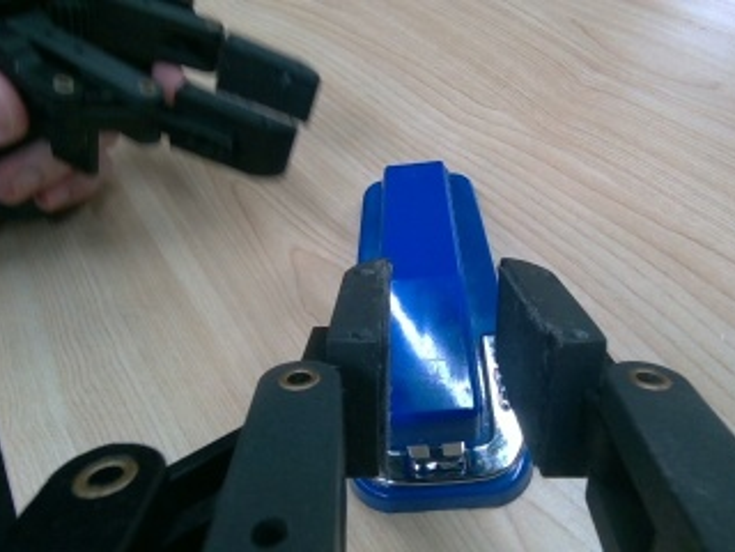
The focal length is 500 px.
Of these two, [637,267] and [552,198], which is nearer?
[637,267]

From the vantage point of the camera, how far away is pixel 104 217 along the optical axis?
25.3 cm

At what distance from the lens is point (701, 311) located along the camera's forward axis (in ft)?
0.565

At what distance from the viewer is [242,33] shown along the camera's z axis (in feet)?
1.128

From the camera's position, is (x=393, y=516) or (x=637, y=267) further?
(x=637, y=267)

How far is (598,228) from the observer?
201mm

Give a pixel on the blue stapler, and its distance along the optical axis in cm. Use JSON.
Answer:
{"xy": [435, 288], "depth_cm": 12.3}

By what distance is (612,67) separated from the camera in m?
0.263

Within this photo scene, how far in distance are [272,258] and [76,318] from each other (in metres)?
0.084

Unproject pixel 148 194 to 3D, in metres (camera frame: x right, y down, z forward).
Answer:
(-0.109, -0.041, 0.258)

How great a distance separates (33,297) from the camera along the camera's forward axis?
0.229 metres

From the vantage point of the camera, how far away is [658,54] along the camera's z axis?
10.42 inches

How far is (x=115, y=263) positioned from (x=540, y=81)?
0.233 metres

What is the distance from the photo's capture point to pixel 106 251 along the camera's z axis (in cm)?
23.8

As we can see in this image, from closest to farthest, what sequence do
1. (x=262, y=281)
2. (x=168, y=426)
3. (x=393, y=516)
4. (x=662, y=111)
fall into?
(x=393, y=516) < (x=168, y=426) < (x=262, y=281) < (x=662, y=111)

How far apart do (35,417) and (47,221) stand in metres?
0.108

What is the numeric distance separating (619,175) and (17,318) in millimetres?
270

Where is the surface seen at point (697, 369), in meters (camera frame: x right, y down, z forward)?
(0.112, 0.032, 0.160)
